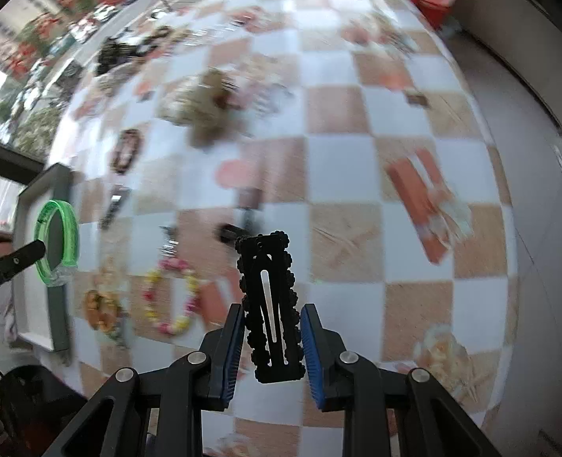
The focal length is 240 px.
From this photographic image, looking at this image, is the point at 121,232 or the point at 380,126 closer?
the point at 380,126

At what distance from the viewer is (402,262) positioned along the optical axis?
191 mm

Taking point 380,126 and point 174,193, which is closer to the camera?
point 380,126

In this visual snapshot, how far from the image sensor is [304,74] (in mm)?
251

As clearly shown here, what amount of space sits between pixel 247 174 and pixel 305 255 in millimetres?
98

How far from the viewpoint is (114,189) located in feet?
0.912

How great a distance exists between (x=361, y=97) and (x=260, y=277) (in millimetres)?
227

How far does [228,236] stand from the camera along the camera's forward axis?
0.223m

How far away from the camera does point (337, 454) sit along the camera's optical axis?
0.515 feet

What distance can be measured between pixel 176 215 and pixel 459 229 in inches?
11.24

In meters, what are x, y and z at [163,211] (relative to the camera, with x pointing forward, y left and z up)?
(0.251, 0.132, 0.021)

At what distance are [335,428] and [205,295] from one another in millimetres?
183

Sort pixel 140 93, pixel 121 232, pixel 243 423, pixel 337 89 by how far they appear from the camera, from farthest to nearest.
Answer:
pixel 140 93 → pixel 121 232 → pixel 337 89 → pixel 243 423

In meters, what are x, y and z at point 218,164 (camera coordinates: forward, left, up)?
(0.247, 0.065, 0.069)

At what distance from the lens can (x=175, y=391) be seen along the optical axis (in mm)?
53

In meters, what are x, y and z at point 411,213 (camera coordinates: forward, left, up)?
(0.198, -0.117, 0.016)

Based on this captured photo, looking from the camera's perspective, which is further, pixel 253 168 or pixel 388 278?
pixel 253 168

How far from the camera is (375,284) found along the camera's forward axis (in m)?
0.193

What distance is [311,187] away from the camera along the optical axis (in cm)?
22.2

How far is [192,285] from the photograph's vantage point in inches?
8.76

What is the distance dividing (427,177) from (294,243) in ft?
0.473

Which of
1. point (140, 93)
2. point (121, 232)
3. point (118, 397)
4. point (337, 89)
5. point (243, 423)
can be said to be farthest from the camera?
point (140, 93)

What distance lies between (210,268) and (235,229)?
0.149 ft
